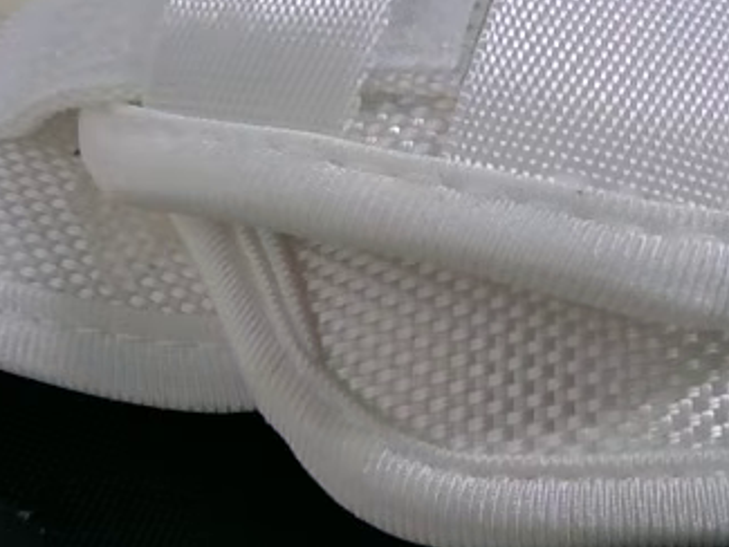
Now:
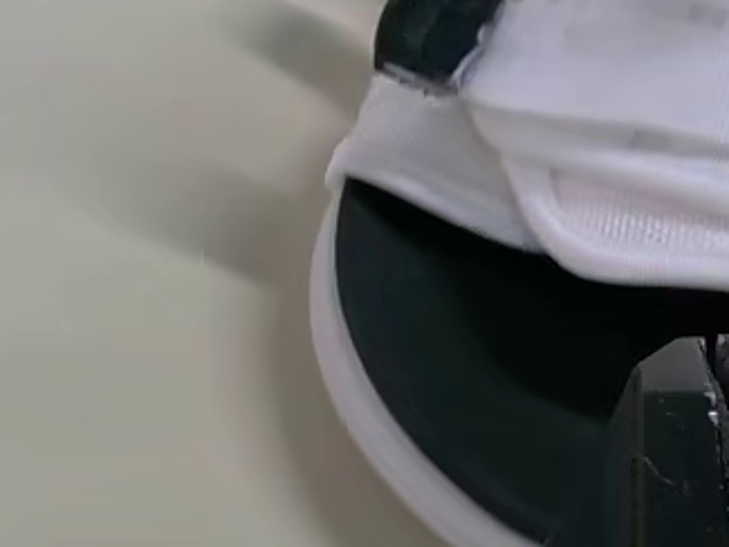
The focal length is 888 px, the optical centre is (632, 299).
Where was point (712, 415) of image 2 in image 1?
on the gripper
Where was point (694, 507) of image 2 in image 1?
on the gripper
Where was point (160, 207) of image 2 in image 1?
out of view
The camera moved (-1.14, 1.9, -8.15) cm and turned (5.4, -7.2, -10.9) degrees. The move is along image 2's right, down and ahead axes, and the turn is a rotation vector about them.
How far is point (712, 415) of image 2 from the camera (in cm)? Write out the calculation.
Same point in image 1: it moves with the camera, so can't triangulate
Estimated depth ≈ 7.3 cm
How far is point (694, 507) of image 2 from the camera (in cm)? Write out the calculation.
Same point in image 1: it moves with the camera, so can't triangulate
Estimated depth ≈ 6.4 cm
